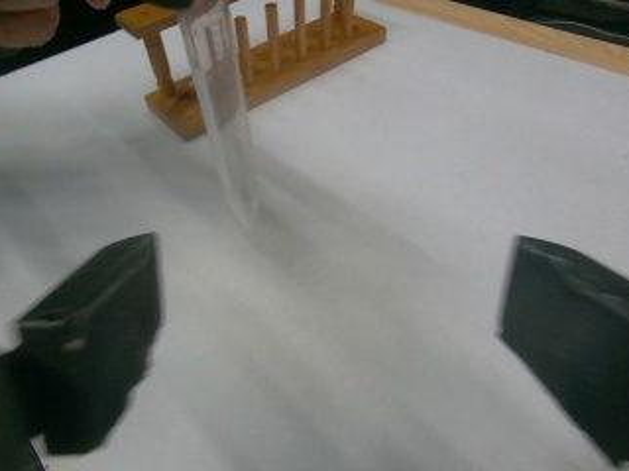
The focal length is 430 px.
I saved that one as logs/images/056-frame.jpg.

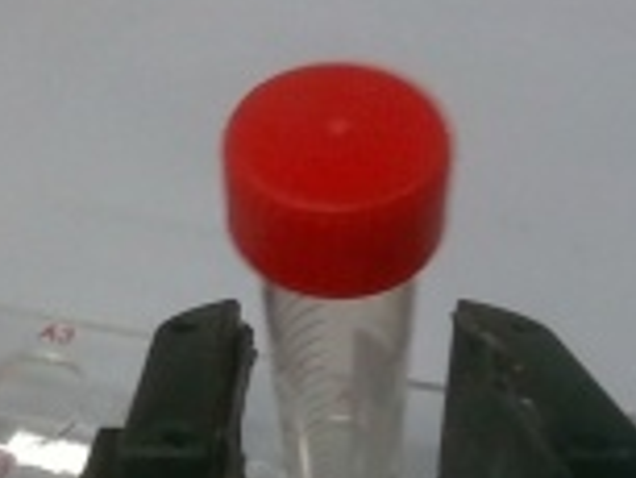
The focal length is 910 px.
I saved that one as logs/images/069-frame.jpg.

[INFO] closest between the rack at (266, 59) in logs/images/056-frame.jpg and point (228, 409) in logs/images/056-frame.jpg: Point (228, 409) in logs/images/056-frame.jpg.
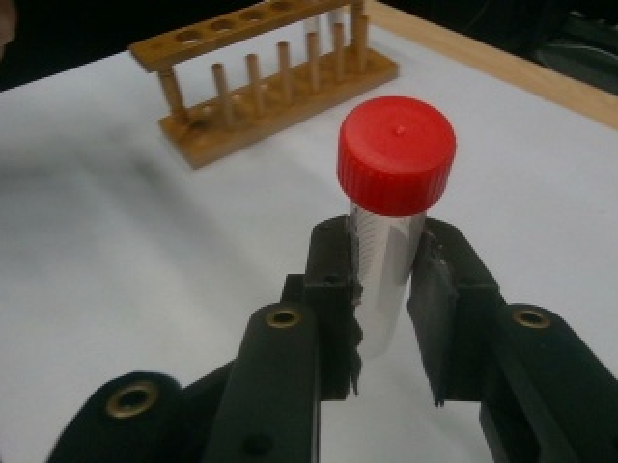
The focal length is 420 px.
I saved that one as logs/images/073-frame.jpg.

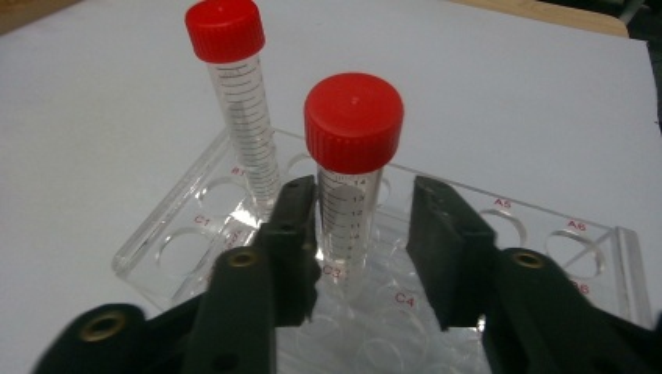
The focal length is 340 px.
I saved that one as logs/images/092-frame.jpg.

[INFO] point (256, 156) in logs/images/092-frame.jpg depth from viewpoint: 5.0 inches.
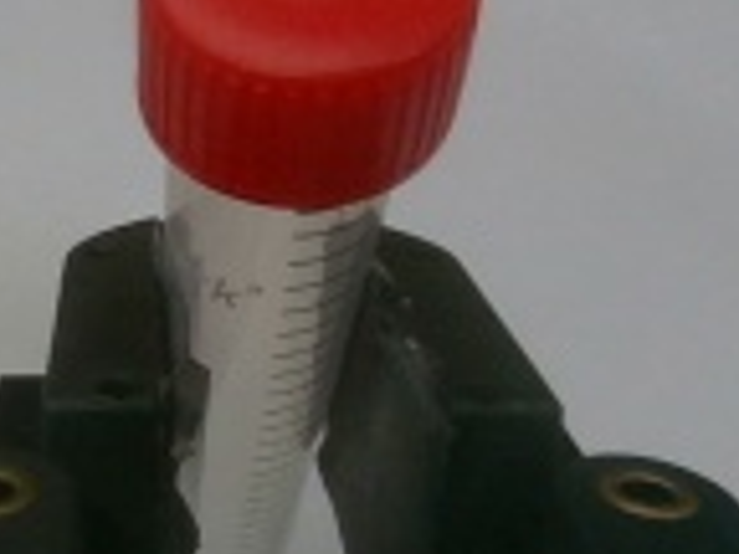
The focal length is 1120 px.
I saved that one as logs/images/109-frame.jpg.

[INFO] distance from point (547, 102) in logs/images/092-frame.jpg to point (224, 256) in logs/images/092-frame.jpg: 11.4 inches.
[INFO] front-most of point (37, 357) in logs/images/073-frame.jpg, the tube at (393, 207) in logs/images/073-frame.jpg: The tube at (393, 207) in logs/images/073-frame.jpg.
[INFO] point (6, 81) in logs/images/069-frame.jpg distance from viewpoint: 11.8 inches.
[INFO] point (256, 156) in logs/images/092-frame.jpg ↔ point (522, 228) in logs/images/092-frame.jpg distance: 6.4 inches.
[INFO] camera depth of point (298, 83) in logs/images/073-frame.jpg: 16.2 inches.
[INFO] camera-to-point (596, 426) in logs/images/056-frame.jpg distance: 2.9 inches.
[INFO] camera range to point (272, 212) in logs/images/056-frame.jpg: 11.4 inches.
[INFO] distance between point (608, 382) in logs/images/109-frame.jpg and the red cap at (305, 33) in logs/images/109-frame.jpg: 9.4 inches.
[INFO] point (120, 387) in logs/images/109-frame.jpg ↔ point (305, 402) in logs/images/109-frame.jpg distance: 0.7 inches.
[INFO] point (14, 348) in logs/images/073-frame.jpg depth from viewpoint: 10.4 inches.
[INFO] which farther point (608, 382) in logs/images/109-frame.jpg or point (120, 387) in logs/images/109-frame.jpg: Point (608, 382) in logs/images/109-frame.jpg.
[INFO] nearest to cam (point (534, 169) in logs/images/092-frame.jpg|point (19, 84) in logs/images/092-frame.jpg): Point (534, 169) in logs/images/092-frame.jpg.
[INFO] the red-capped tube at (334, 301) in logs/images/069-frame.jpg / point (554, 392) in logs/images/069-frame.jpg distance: 0.9 inches.
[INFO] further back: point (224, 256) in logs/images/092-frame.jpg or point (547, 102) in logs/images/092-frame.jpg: Point (547, 102) in logs/images/092-frame.jpg.
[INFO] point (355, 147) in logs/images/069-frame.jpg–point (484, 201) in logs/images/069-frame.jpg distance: 7.0 inches.
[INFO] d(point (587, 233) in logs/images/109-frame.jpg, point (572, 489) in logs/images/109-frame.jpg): 9.6 inches.
